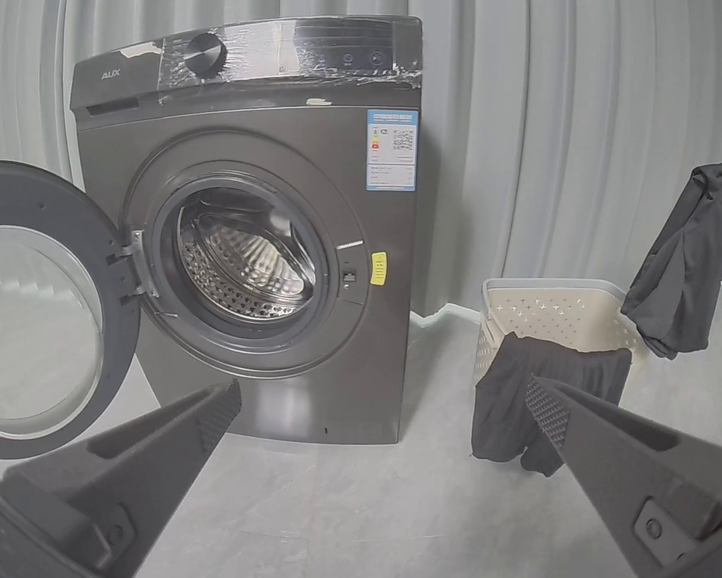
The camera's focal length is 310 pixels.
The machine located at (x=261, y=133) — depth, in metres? The depth is 0.374 m.
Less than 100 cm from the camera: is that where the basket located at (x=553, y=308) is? Yes.
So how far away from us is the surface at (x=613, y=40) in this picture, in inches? Close to 24.0 in.
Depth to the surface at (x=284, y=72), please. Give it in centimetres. It's 32.3 cm away.
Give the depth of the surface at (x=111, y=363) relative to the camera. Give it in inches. 18.3 in or so.
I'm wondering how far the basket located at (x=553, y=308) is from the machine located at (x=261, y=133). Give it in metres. About 0.783 m apart.
